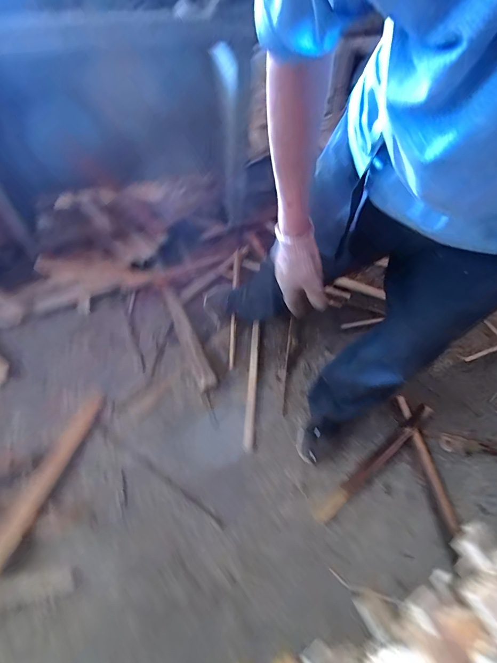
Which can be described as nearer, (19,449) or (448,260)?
(448,260)

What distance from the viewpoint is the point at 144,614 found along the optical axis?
71.7 cm

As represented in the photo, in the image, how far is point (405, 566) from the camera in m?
0.848

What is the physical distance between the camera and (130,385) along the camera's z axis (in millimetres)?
1078

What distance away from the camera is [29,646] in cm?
66.7

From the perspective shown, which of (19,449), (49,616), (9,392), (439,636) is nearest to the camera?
(439,636)

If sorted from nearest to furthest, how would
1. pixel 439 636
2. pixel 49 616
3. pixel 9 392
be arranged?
pixel 439 636 → pixel 49 616 → pixel 9 392

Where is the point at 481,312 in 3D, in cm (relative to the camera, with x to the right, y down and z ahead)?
(37.9, -3.2, 53.3)

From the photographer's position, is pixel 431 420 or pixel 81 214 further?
pixel 81 214

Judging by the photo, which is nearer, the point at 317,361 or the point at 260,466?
the point at 260,466

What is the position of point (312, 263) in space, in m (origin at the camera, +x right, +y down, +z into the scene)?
(0.100, -0.107, 0.513)

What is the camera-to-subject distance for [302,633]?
0.723 m

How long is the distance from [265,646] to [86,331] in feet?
3.369

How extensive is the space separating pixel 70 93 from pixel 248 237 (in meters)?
0.775

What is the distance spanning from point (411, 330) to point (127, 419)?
82.8 cm

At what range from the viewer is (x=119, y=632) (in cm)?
68.9

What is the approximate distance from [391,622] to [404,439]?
51.5 centimetres

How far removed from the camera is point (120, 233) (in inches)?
50.81

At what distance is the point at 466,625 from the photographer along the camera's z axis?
0.455 meters

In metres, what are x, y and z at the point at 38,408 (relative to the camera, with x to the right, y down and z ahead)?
(-0.640, 0.235, 0.999)

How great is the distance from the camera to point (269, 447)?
1.000m

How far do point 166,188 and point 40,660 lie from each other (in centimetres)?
163.9

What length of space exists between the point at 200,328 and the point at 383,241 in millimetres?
765
